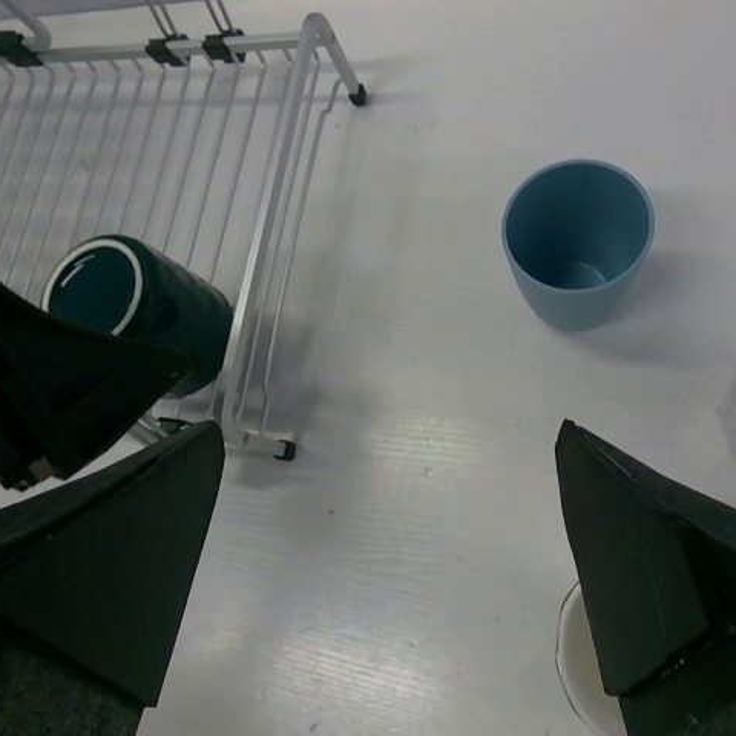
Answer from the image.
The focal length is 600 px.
- Which way, left or right in the camera's view, would the blue tumbler at (577, 226) move if kicked on the side turned away from the dark teal mug at (117, 287)?
= left
- If a printed copy of the photo were rotated by 180 degrees twice, where would the blue tumbler at (577, 226) be, left or right?
= right
